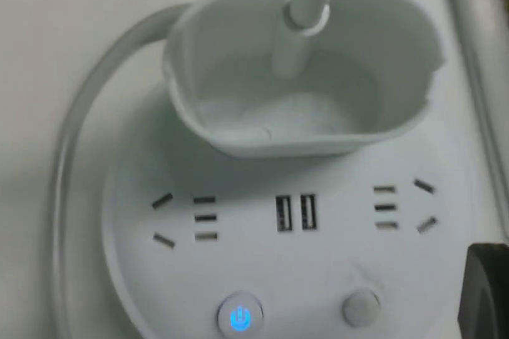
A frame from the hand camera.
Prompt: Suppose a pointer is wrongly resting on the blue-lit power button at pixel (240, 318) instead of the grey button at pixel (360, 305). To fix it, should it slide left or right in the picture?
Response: right

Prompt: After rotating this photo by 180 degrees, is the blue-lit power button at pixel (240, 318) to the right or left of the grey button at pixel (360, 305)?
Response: right

